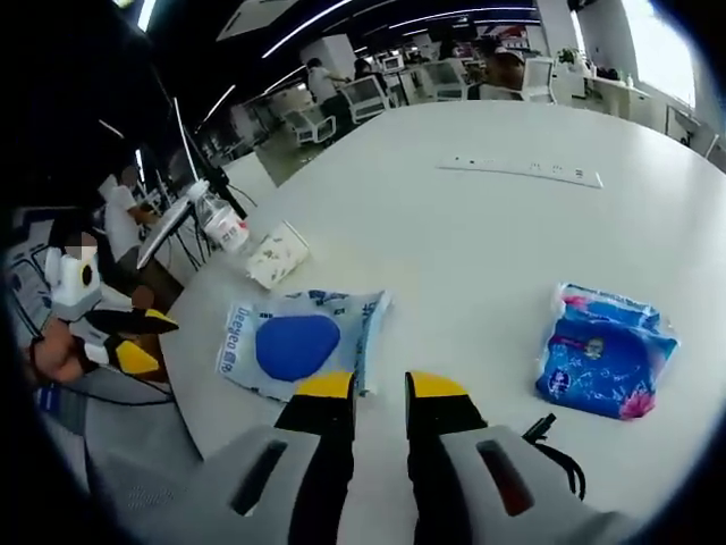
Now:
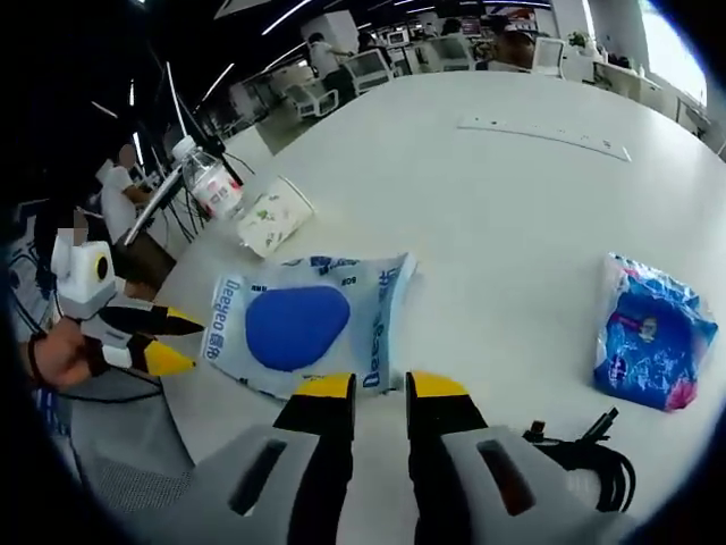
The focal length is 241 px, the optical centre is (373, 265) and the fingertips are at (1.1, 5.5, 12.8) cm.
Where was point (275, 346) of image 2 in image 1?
[279, 362]
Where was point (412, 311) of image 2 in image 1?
[388, 337]
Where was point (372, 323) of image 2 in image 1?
[356, 345]
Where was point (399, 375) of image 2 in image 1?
[374, 393]
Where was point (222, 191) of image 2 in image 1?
[232, 230]
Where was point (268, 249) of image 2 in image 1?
[272, 282]
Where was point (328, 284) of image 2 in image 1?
[323, 313]
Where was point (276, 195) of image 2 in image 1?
[279, 238]
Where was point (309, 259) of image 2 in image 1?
[307, 292]
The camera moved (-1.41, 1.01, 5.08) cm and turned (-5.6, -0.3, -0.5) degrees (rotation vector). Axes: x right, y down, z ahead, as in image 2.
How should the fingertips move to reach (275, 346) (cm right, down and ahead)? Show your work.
Same point in image 1: (279, 362)
Lens distortion: too large to triangulate
Estimated depth ~ 17.3 cm
Right of the camera ~ -7.9 cm
Down from the camera ~ 6.5 cm
From the fingertips = (right, down, depth) - fingertips = (-7.9, 6.5, 17.3) - (1.1, 5.5, 12.8) = (-9.0, 1.0, 4.5) cm
Between the fingers? no
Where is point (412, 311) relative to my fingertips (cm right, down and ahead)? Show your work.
Same point in image 1: (388, 337)
Lens distortion: small
Without the rotation = (388, 337) rotated by (5.6, 0.3, 0.5) degrees = (388, 312)
Parallax in x = 388 - 412 = -24 px
Pixels from centre = 388 - 373 = 15 px
Depth = (focal length * move right - pixels from centre * move ahead) / parallax = (241 * (-1.41) - 15 * 5.08) / (-24) = (-339.81 - 76.2) / (-24) = -416.01 / (-24) = 17.3 cm
Right of the camera = (x - centre x) * depth / focal length = (412 - 373) * 17.3 / 241 = 2.8 cm
Down from the camera = (y - centre y) * depth / focal length = (311 - 265) * 17.3 / 241 = 3.3 cm
From the fingertips = (right, down, depth) - fingertips = (2.8, 3.3, 17.3) - (1.1, 5.5, 12.8) = (1.7, -2.2, 4.5) cm
Between the fingers? no
